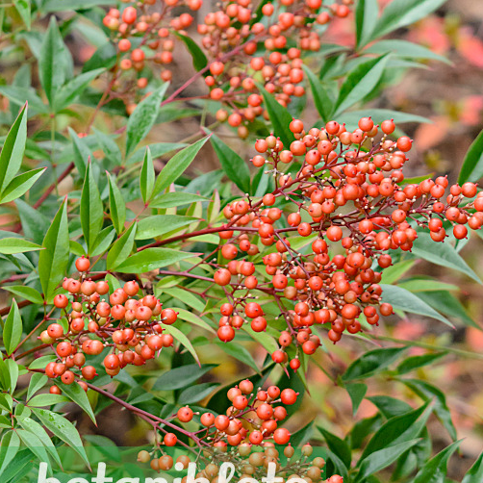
the dense berry bunch @ [331, 232] broader than 70 millimetres
Options: No | Yes
Yes
Checking: how far is the dense berry bunch @ [331, 232] from my camera right now?
Options: 138 millimetres | 516 millimetres | 267 millimetres
516 millimetres
